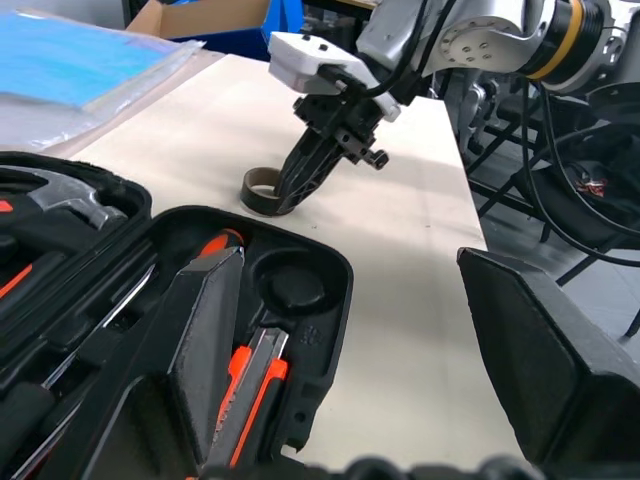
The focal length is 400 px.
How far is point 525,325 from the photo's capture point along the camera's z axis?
2.82 inches

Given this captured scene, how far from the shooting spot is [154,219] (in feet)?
0.834

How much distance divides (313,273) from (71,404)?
144mm

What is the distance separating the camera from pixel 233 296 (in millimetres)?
97

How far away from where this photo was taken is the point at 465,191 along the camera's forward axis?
43.1 centimetres

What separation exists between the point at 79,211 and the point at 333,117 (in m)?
0.179

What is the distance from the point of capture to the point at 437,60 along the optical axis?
271 millimetres

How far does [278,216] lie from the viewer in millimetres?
327

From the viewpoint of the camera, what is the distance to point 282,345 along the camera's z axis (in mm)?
206

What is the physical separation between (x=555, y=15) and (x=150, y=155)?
1.104 feet

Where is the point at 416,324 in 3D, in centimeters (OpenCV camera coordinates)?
(6.4, 5.4, 26.1)

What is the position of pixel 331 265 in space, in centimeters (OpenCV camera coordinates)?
(0.8, 1.5, 25.3)

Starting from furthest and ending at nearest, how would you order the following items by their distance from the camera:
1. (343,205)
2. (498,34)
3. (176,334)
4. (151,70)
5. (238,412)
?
(151,70)
(343,205)
(498,34)
(238,412)
(176,334)

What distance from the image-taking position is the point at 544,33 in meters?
0.249

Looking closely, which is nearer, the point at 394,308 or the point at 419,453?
the point at 419,453

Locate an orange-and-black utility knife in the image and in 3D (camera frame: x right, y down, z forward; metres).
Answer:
[253,389], at (-0.030, 0.068, 0.181)

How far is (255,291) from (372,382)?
0.280ft

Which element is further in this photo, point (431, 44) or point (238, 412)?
point (431, 44)
